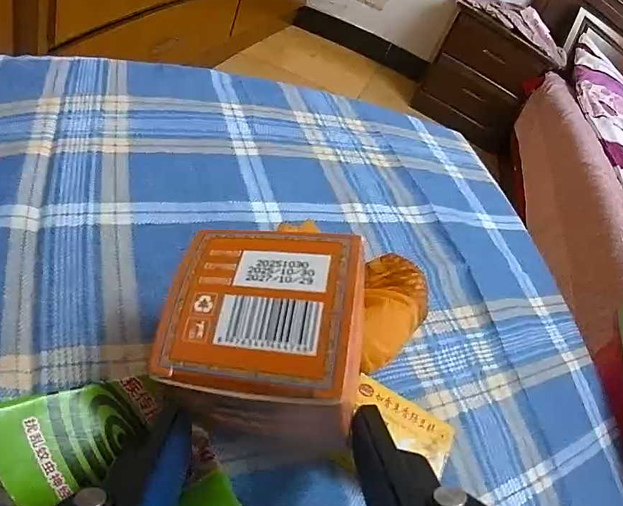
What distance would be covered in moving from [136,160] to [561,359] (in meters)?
0.242

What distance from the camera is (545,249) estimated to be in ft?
3.223

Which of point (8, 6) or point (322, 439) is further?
point (8, 6)

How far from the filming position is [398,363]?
6.69 inches

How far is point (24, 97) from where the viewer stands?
0.643ft

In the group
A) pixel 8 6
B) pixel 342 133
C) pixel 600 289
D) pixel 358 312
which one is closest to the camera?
pixel 358 312

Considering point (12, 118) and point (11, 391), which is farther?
point (12, 118)

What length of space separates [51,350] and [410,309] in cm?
12.4

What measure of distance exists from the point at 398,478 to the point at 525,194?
52.92 inches

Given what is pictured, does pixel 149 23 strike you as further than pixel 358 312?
Yes

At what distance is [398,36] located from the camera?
6.177ft

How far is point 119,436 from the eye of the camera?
102 millimetres

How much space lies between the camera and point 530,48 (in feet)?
4.645

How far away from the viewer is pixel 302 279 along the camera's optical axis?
0.105m

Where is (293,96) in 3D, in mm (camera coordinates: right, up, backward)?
(-11, 107, -285)

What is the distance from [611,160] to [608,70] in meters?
0.772

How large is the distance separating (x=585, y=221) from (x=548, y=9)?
1294mm

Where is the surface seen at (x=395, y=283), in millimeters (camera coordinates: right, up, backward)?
(32, -11, -162)

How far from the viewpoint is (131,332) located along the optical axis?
0.137m

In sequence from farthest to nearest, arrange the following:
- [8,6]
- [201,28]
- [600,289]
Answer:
1. [201,28]
2. [600,289]
3. [8,6]

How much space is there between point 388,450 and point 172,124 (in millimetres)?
193

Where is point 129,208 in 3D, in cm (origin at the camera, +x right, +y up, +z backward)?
(-7.5, 2.0, -17.2)

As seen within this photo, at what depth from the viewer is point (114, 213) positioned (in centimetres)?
16.7
